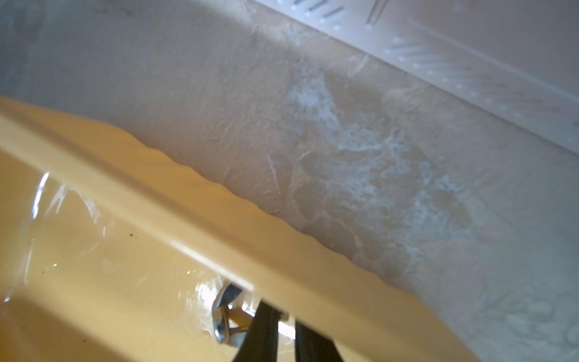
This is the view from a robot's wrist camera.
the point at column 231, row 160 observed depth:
10.3 cm
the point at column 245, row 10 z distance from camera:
9.5 cm
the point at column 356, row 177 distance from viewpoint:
10.0 cm
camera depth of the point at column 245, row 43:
9.6 cm
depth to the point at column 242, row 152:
10.2 cm
